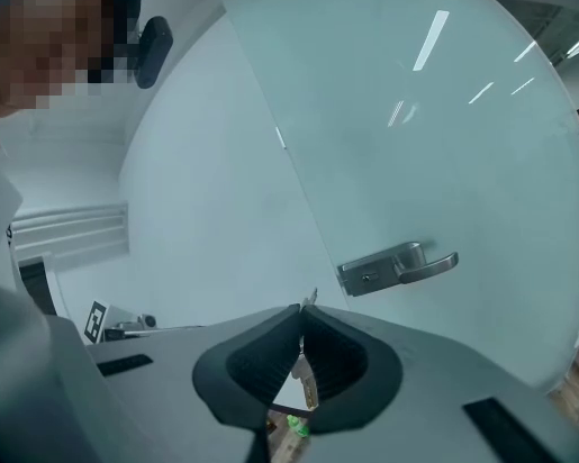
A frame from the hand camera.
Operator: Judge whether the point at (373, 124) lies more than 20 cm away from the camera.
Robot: Yes.
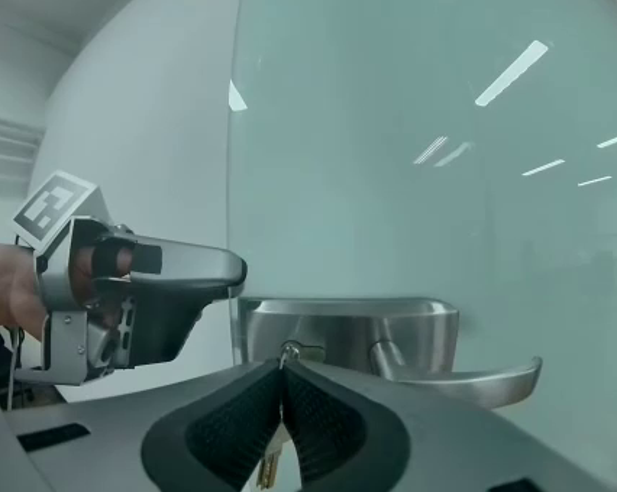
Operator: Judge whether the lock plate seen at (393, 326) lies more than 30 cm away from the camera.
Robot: No.
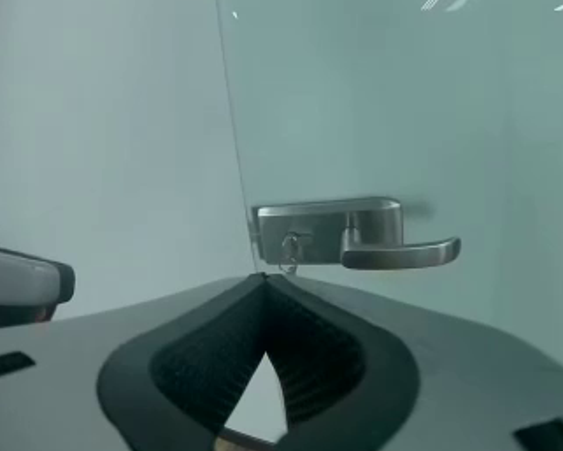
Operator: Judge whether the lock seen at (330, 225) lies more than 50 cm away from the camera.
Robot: No.
